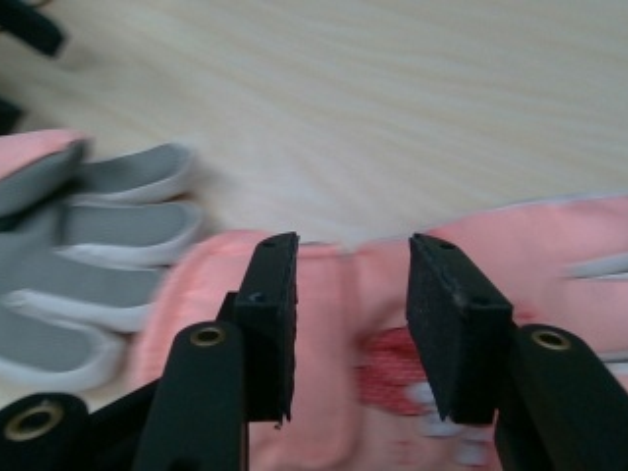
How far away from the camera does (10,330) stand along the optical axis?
0.175m

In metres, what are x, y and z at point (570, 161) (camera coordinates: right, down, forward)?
(0.132, -0.038, 0.219)

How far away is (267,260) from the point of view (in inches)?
3.55

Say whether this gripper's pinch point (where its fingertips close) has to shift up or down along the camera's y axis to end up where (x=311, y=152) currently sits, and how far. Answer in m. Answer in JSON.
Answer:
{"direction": "up", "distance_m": 0.053}

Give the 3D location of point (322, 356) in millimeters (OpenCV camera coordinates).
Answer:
(3, 42, 148)

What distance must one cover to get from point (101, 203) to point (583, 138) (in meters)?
0.250

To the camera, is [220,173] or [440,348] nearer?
[440,348]

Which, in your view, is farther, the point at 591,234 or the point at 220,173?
the point at 220,173

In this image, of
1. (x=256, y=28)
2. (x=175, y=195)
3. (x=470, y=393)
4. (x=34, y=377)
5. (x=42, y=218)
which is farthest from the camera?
(x=256, y=28)

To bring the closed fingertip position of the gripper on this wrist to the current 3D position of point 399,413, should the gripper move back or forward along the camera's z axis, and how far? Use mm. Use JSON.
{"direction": "forward", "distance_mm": 39}

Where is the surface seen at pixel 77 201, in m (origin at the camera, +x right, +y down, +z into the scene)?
(-0.114, -0.017, 0.204)

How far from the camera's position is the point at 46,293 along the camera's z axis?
0.604 feet

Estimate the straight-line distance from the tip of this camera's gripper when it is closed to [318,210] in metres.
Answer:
0.105

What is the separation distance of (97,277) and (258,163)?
0.326 ft

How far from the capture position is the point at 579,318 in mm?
165

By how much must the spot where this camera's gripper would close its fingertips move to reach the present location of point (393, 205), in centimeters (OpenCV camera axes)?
(3.2, -2.2, 10.2)

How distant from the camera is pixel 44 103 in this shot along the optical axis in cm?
27.6

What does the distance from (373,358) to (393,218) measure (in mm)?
77

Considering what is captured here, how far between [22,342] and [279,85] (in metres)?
0.194

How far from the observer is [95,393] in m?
0.175

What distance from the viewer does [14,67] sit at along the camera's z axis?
29.9 centimetres

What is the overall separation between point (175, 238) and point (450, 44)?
211 millimetres

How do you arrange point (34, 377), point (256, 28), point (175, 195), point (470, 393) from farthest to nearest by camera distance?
point (256, 28) > point (175, 195) > point (34, 377) > point (470, 393)

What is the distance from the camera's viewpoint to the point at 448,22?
0.936ft

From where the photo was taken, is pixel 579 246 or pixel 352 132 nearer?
pixel 579 246

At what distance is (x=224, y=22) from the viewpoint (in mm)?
306

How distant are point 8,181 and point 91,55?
0.159 m
